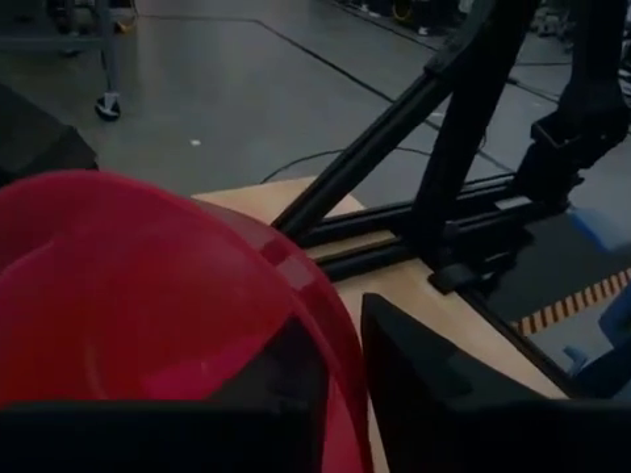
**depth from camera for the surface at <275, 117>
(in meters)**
roughly 2.421 m

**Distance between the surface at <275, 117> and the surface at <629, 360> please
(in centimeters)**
roughly 214.2 cm

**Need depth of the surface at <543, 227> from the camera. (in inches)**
roughly 22.9 in

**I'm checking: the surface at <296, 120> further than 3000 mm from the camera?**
no

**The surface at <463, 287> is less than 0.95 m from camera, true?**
yes

